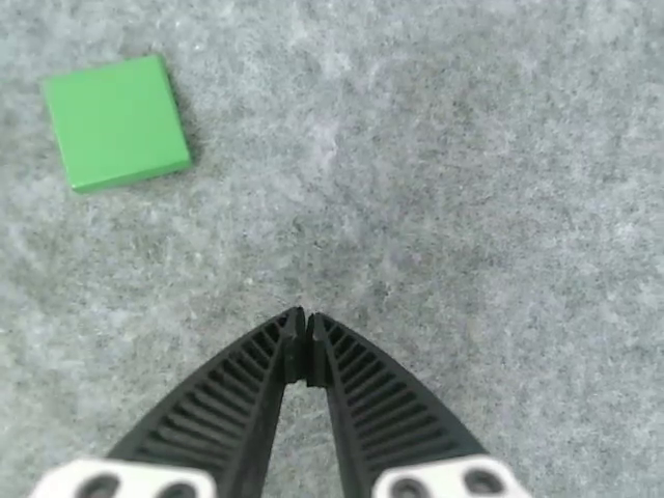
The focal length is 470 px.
Depth reading at point (x=513, y=104)? Spell it out. Sixteen centimetres
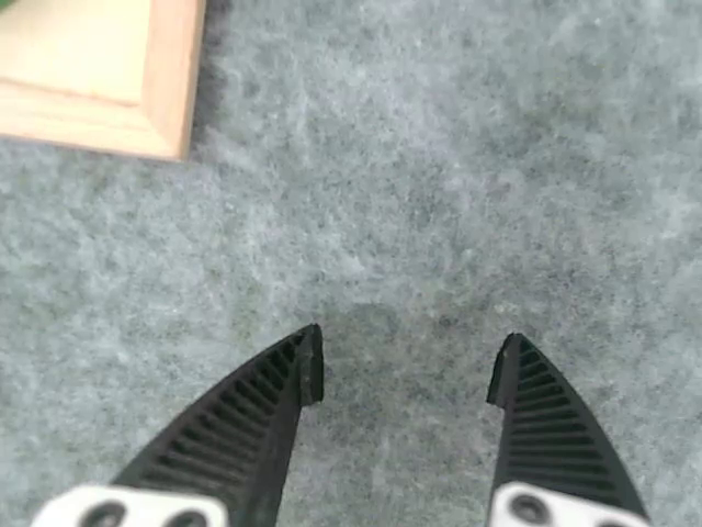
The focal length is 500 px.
Depth reading at point (x=579, y=414)? Spell it out. Nine centimetres
